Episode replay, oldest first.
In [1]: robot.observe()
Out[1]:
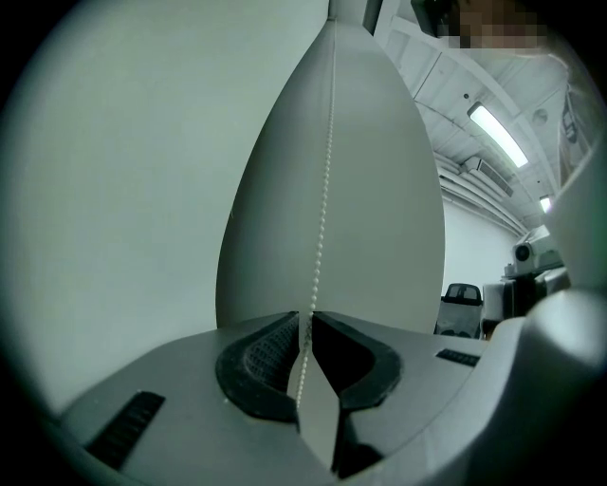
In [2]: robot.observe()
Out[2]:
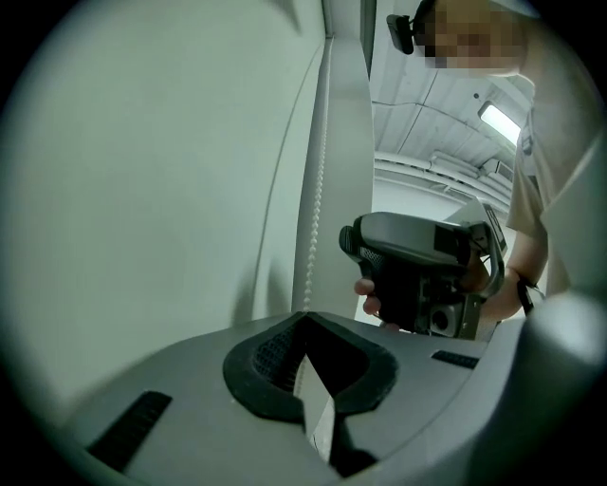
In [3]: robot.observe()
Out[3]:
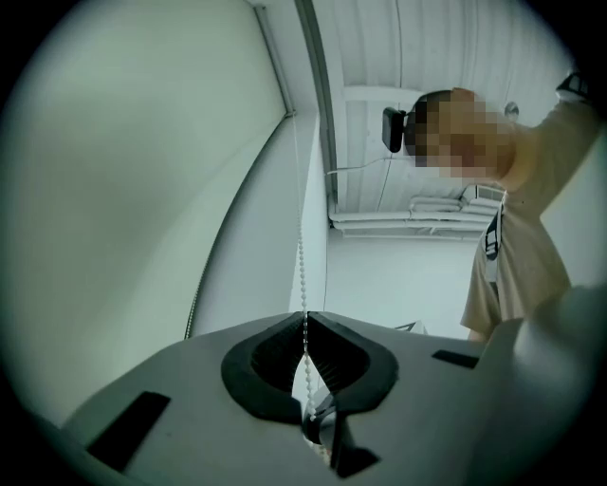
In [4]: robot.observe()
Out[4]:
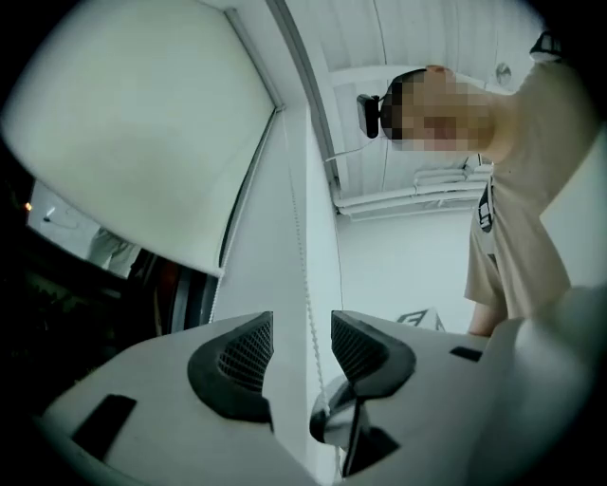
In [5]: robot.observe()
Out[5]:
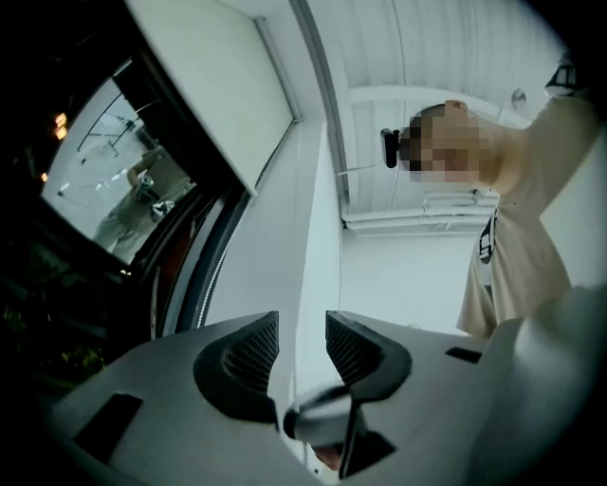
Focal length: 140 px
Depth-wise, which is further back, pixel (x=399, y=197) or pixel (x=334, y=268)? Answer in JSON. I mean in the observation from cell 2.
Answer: {"estimate": "pixel (x=399, y=197)"}
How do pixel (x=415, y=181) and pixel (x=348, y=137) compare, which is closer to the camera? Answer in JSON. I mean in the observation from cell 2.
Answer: {"estimate": "pixel (x=348, y=137)"}
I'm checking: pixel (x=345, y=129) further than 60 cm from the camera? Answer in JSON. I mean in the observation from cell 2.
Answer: {"estimate": false}
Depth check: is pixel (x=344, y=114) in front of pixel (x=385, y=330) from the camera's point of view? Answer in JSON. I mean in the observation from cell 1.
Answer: {"estimate": false}
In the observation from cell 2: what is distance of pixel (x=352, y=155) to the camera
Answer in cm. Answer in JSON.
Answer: {"estimate_cm": 24.5}
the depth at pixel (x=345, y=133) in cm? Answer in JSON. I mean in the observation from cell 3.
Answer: {"estimate_cm": 100.1}
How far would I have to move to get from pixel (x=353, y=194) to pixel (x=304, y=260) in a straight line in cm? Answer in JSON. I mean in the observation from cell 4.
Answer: {"estimate_cm": 205.0}
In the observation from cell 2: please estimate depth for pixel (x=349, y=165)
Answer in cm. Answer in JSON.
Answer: {"estimate_cm": 24.3}
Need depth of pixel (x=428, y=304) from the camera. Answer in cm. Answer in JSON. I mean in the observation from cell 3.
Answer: {"estimate_cm": 138.5}
